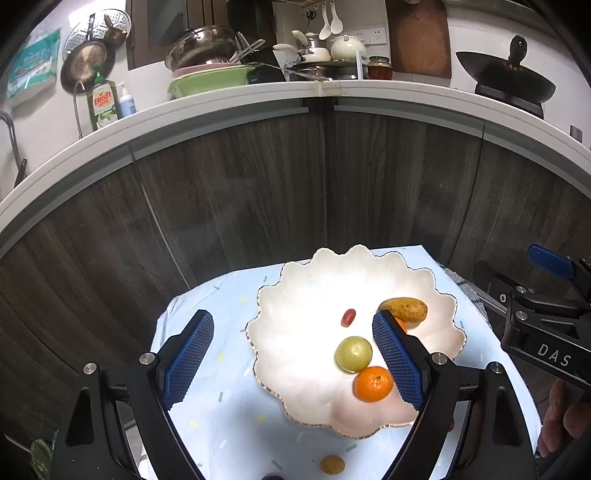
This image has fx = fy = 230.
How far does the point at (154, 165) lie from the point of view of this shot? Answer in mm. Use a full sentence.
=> Along the camera's viewing axis, the point at (154, 165) is 314 mm out.
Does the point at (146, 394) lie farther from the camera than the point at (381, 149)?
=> No
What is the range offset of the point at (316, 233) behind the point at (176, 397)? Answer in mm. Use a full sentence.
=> The front-to-back separation from the point at (176, 397) back to the point at (316, 233) is 641 mm.
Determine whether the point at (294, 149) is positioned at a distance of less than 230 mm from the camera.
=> No
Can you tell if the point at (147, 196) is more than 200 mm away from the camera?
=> Yes
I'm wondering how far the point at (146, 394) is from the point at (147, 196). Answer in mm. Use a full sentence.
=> In the real scene, the point at (147, 196) and the point at (146, 394) are separated by 373 mm, point to point.
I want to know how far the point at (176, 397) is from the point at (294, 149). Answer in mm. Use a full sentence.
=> The point at (176, 397) and the point at (294, 149) are 532 mm apart.
